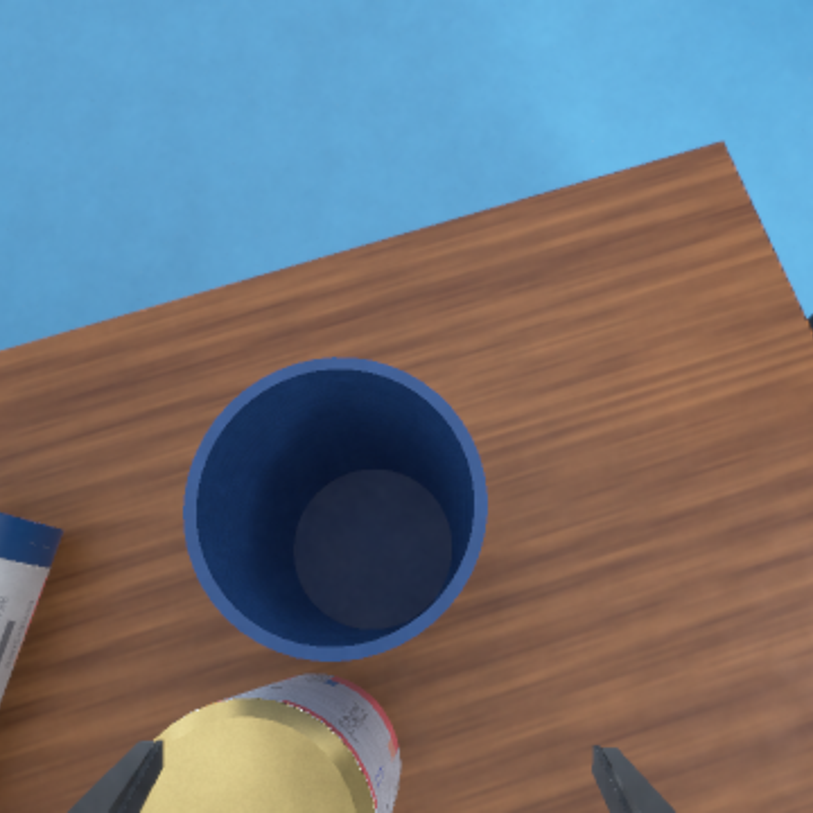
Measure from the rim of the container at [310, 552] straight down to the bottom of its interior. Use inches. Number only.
4.8
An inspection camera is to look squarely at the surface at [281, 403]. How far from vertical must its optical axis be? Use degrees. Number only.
89
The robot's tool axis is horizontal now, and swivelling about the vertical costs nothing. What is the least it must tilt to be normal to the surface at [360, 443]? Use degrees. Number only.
2
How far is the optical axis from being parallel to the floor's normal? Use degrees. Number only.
15
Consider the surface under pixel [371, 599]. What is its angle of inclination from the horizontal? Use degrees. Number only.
0
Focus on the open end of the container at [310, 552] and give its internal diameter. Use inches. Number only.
2.9
